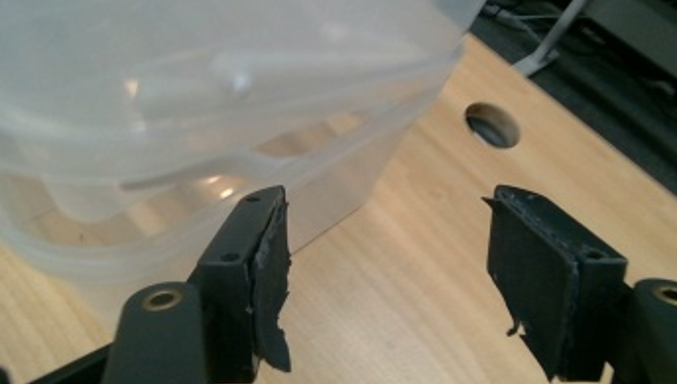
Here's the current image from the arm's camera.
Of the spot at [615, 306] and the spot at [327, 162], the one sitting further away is the spot at [327, 162].
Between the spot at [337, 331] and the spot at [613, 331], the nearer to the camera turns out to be the spot at [613, 331].
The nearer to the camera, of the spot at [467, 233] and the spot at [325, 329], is the spot at [325, 329].
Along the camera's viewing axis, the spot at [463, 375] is 22.7 centimeters out.
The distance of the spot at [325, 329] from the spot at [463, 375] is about 7.8 centimeters.
